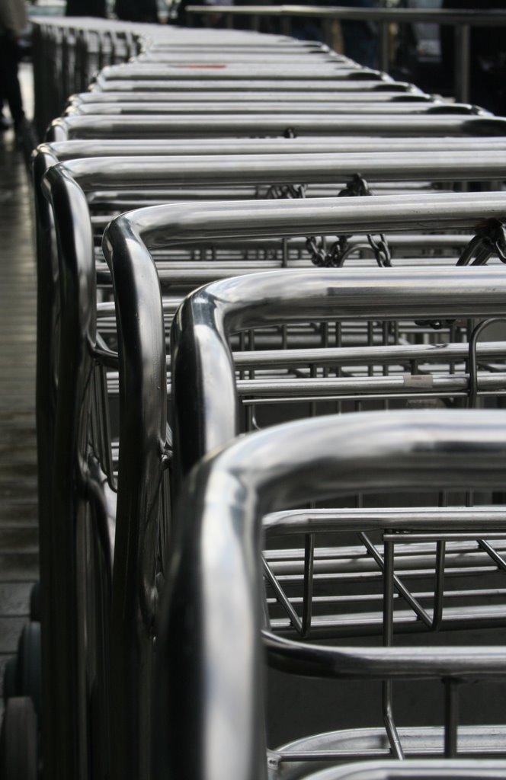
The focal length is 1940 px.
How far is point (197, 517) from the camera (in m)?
1.705
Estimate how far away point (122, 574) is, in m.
2.247
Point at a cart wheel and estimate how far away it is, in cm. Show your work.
Position in the image: (30, 664)
Edge pixels: (29, 623), (39, 717)
Apparent size = √((39 - 29)² + (717 - 623)²) = 95 px
Actual size ≈ 16.9 cm
Distance = focal length × actual size / apparent size = 1940 × 16.9 / 95 = 345.1 cm
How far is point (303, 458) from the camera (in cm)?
174.4
